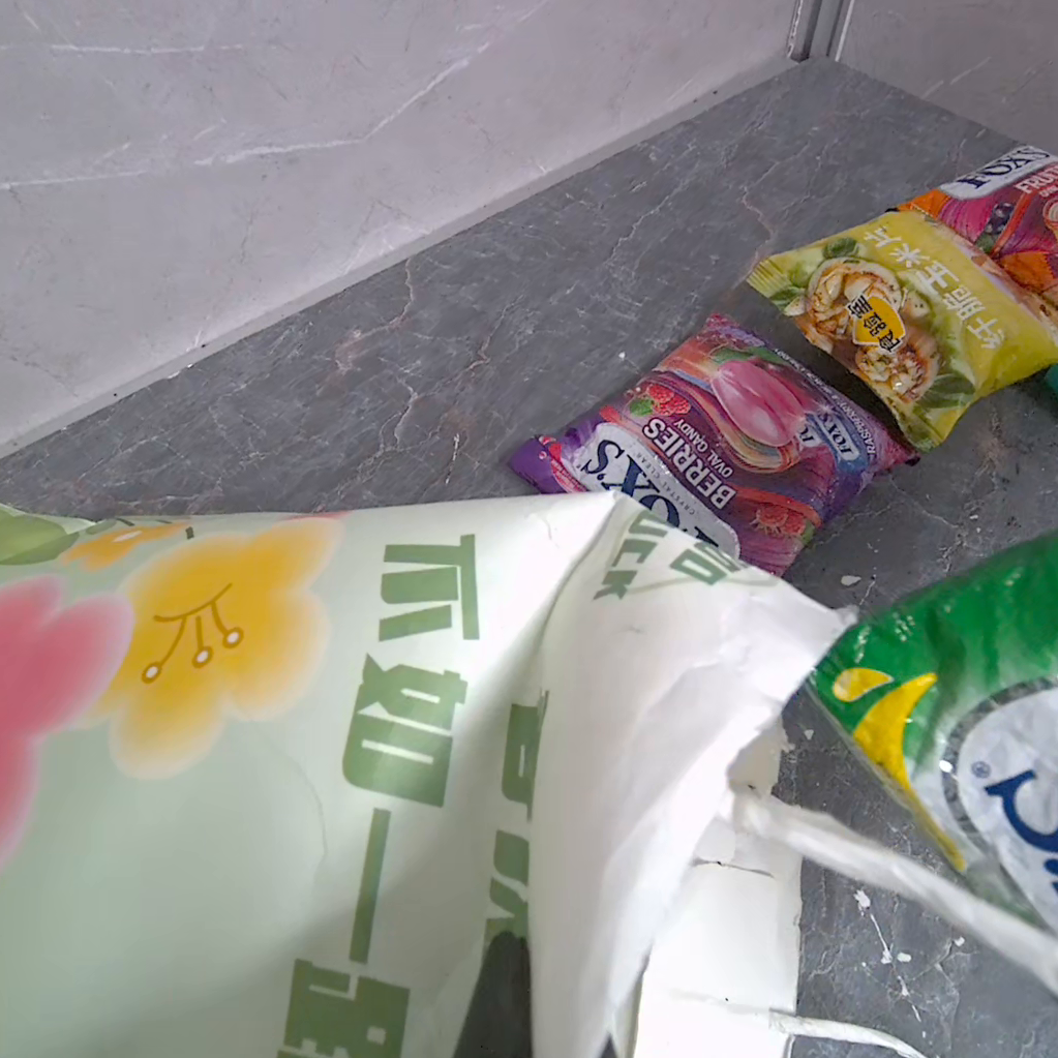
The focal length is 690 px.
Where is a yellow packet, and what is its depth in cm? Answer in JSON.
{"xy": [892, 294], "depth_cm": 35.4}
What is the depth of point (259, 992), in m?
0.106
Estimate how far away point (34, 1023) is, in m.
0.108
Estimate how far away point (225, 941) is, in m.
0.109
